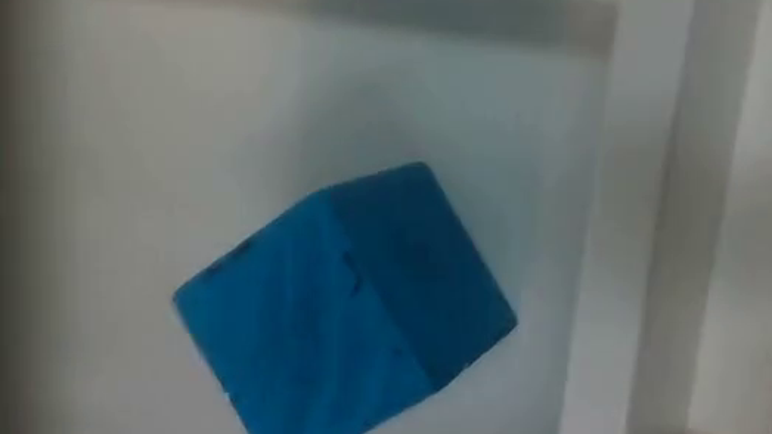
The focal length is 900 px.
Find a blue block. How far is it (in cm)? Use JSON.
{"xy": [344, 312], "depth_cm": 19.2}
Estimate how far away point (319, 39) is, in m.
0.258
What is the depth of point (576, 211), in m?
0.224
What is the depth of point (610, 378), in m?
0.162
